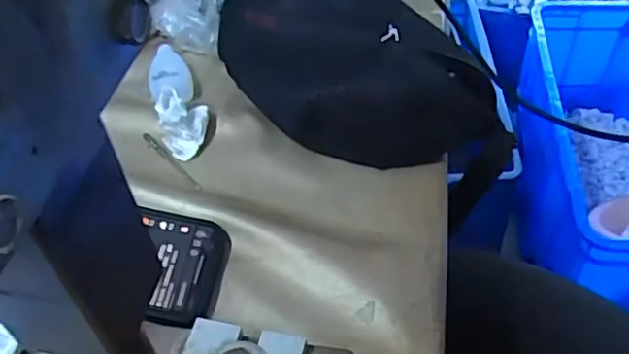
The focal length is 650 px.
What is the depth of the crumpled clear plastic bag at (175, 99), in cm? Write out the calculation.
Opposite edges: (164, 43), (193, 158)
Physical size ≈ 9.7 cm
Size in pixels = √((193 − 164)² + (158 − 43)²) = 119 px
Depth = focal length × physical size ÷ size in pixels = 650 × 9.7 ÷ 119 = 53.0 cm
